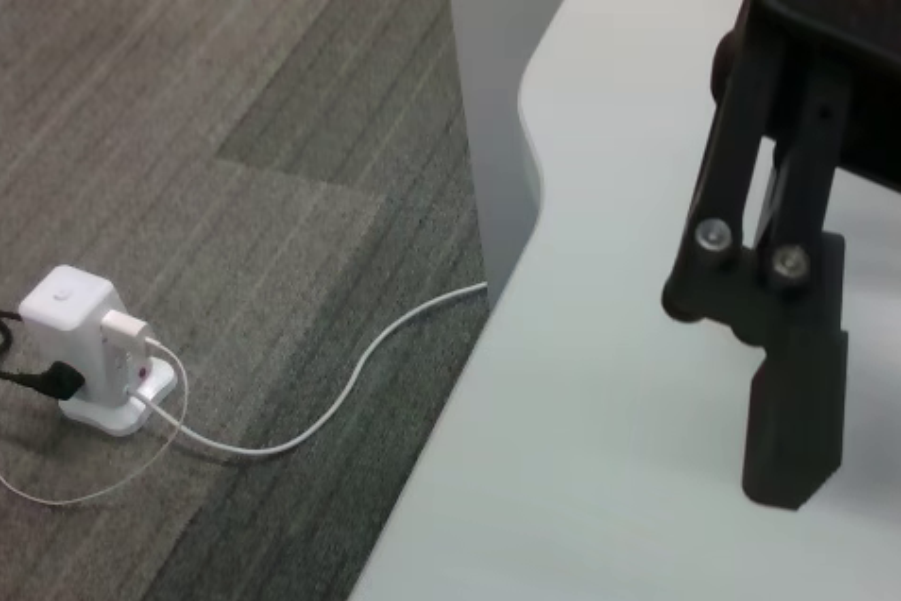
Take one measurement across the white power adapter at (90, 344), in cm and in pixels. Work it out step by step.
Real size: about 18.9 cm
Edges: (49, 274), (139, 427)
Apparent size = sqrt((139 - 49)^2 + (427 - 274)^2) = 178 px
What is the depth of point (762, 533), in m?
0.243
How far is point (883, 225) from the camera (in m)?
0.295
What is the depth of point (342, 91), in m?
1.546
